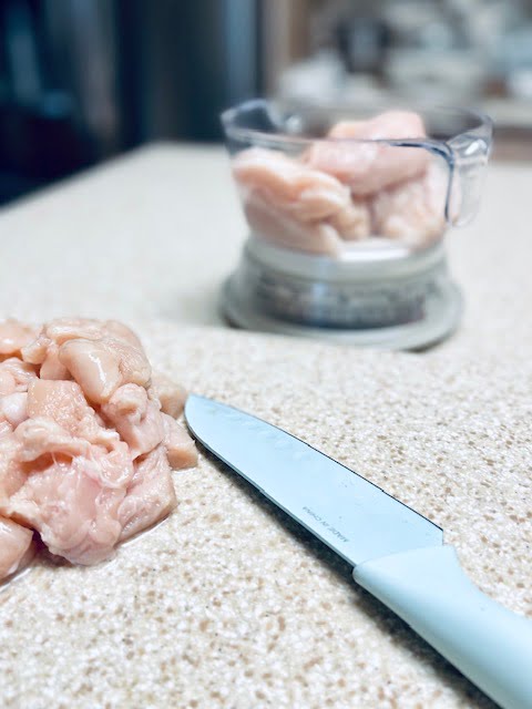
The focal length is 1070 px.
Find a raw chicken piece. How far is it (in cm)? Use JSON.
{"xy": [371, 154], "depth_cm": 57.4}
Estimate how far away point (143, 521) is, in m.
0.447
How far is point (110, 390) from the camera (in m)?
0.449
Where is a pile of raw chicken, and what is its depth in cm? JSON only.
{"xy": [346, 188], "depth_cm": 58.0}
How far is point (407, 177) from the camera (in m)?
0.593
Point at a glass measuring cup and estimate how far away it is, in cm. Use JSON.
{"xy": [353, 217], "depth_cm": 58.5}
